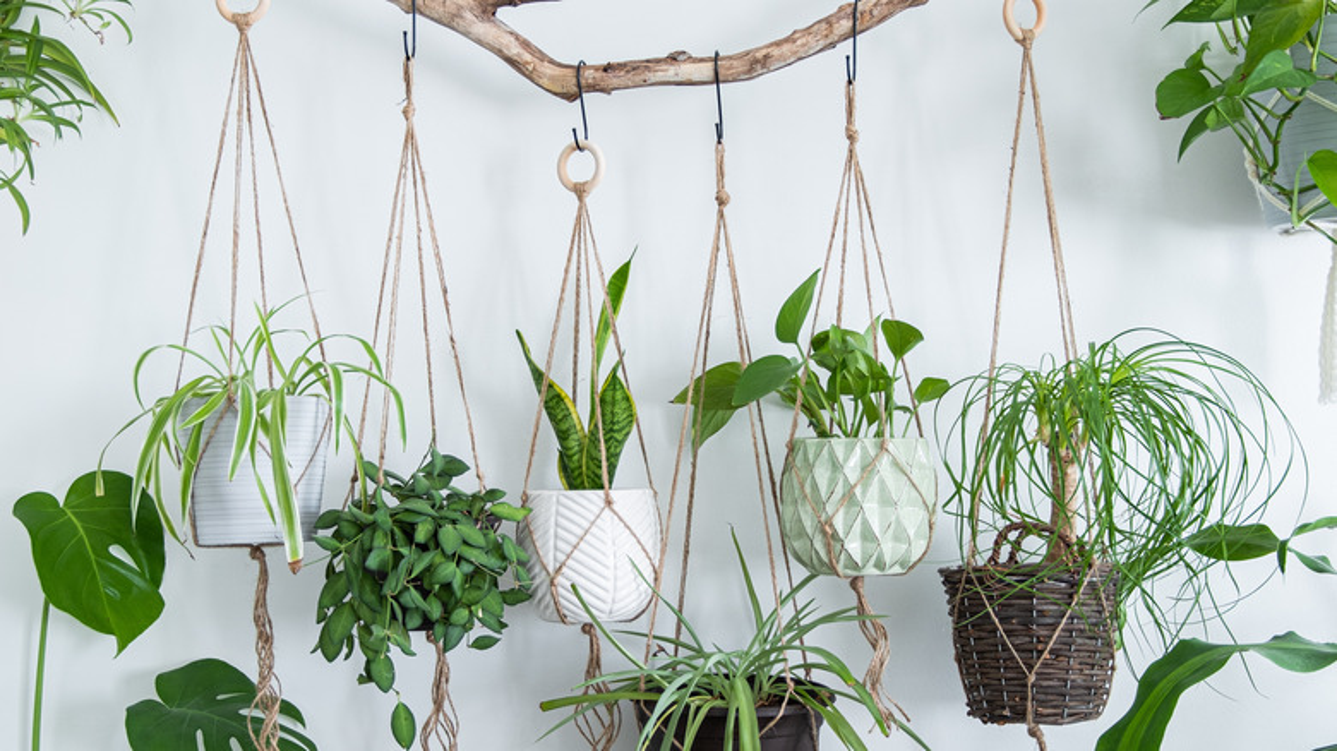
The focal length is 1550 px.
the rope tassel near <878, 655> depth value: 1.4 meters
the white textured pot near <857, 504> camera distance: 1.3 meters
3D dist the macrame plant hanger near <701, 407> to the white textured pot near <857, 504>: 0.2 meters
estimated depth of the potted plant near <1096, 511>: 1.3 meters
